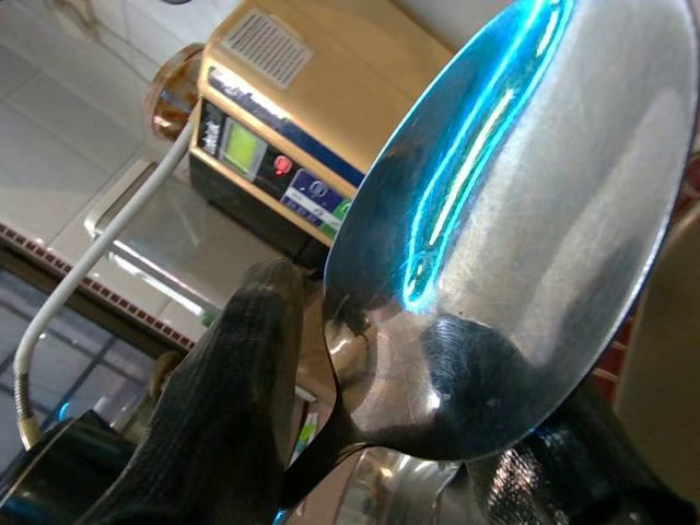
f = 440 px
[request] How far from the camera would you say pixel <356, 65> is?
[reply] ~0.314 m
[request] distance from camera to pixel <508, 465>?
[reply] ~0.064 m
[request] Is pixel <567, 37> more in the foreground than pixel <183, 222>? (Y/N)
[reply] Y
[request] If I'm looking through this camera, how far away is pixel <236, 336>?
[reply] ~0.066 m
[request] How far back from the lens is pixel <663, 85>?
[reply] ~0.060 m
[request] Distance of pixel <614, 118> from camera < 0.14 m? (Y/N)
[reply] Y
